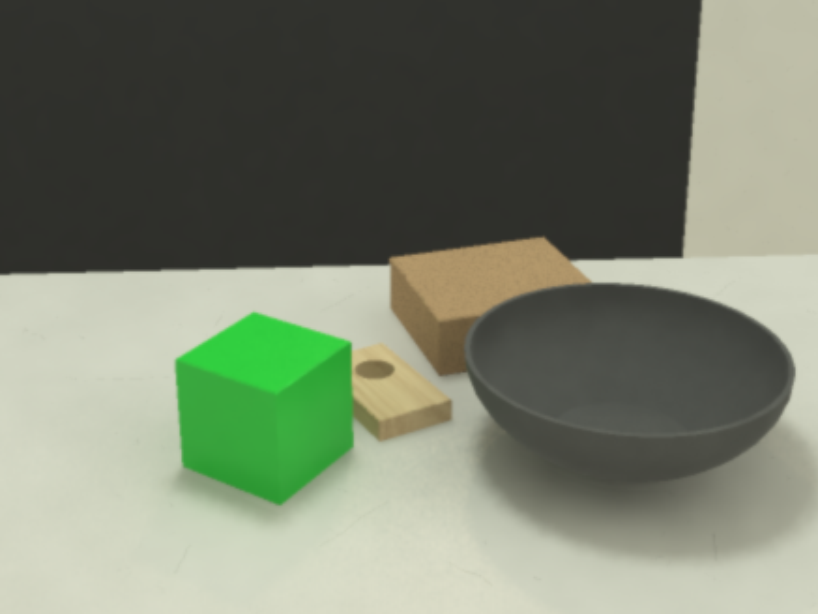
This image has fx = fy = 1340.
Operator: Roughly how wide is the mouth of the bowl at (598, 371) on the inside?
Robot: Roughly 13 cm
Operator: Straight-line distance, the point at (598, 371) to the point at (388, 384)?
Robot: Roughly 10 cm
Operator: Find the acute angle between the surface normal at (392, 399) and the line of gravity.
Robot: Roughly 0°
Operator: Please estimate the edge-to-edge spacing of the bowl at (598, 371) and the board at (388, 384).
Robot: Roughly 2 cm
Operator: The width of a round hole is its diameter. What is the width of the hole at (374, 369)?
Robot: Roughly 2 cm
